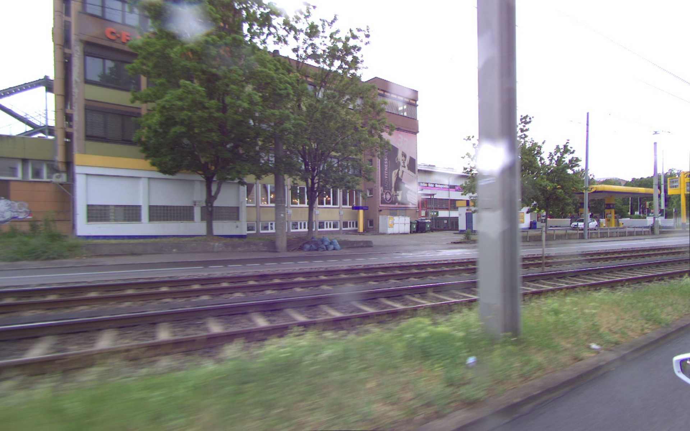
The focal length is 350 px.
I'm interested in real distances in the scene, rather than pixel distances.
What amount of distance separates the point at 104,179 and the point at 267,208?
13384 mm

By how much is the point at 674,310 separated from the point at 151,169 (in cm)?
2441

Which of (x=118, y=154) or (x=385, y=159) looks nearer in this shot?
(x=118, y=154)

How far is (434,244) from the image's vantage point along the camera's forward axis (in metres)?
24.2

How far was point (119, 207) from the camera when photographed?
840 inches

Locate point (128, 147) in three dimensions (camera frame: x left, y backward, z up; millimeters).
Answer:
(13326, -21480, 4107)

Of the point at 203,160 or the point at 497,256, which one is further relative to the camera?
the point at 203,160

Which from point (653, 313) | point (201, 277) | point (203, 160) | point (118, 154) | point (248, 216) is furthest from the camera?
point (248, 216)

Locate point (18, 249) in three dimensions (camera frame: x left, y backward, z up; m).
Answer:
(13.81, -14.87, -1.28)

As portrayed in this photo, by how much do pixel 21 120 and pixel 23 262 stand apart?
20766 mm

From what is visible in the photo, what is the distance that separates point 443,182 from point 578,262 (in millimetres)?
49905

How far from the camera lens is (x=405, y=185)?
41.0m

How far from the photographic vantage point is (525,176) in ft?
86.8

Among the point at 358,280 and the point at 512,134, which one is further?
the point at 358,280

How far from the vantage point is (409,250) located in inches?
785

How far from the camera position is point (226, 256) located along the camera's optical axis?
16.5m

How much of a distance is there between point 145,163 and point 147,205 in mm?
2505

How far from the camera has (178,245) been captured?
1773 centimetres

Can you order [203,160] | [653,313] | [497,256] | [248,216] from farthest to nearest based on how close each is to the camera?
1. [248,216]
2. [203,160]
3. [653,313]
4. [497,256]

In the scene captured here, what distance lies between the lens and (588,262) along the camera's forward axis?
12563 millimetres

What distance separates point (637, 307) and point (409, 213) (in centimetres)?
3656

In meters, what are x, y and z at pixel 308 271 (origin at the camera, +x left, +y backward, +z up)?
(1.09, -9.94, -1.44)

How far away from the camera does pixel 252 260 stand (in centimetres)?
1482
